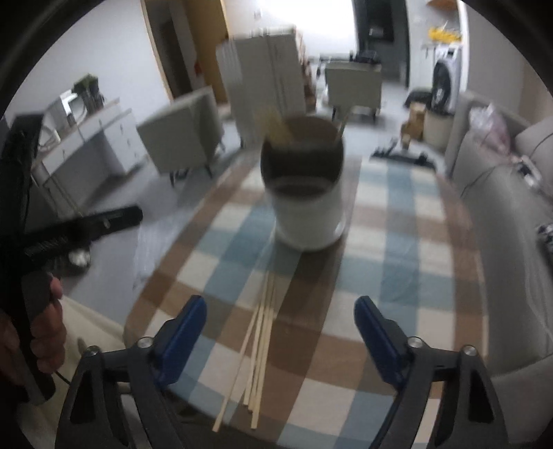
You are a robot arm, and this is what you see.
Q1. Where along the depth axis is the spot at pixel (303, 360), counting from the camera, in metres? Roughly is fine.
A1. Roughly 0.23 metres from the viewpoint.

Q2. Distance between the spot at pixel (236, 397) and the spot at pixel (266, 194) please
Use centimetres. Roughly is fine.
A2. Approximately 36 centimetres.

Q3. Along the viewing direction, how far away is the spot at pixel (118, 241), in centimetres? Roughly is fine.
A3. Somewhere near 96 centimetres.

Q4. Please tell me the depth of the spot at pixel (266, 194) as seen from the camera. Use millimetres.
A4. About 428 millimetres from the camera.

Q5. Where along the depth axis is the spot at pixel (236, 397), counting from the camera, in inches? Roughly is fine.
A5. Its depth is about 8 inches.

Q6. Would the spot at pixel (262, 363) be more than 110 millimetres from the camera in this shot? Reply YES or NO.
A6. YES.

